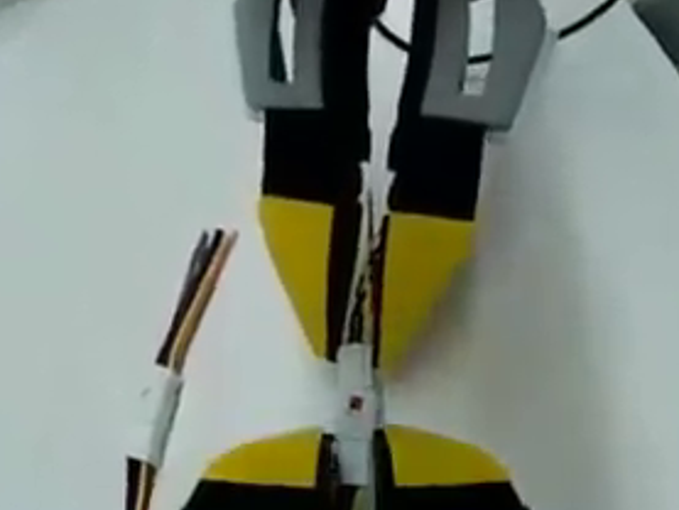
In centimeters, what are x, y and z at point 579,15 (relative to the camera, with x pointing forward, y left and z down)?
(26.3, -14.5, -14.0)

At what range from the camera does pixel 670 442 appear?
0.128m

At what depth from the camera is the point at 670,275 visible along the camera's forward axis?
0.161 metres

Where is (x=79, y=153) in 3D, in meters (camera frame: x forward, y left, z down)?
(0.266, 0.149, -0.054)

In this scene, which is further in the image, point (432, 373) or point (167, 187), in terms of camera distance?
point (167, 187)

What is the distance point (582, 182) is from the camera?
192 mm

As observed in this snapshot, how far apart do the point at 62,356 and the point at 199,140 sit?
0.412ft

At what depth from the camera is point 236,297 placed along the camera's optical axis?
191 mm

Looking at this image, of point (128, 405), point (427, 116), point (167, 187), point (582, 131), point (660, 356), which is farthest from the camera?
point (167, 187)

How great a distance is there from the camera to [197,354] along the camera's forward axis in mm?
179

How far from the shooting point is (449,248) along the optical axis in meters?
0.125

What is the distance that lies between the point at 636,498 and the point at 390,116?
19.0 centimetres

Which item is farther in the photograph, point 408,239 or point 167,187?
point 167,187

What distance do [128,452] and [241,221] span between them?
0.104 m

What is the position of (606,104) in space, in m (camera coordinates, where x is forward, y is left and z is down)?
(0.216, -0.127, -0.069)

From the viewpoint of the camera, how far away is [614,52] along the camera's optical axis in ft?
0.780

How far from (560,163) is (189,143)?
177 mm

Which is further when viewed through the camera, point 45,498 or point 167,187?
point 167,187

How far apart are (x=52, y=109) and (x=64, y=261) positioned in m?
0.149

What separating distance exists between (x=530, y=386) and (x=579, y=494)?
3.9 centimetres

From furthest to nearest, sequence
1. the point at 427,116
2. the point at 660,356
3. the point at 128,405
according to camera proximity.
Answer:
the point at 128,405 > the point at 660,356 > the point at 427,116

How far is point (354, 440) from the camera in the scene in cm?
12.6

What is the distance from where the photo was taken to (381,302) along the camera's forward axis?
0.441ft
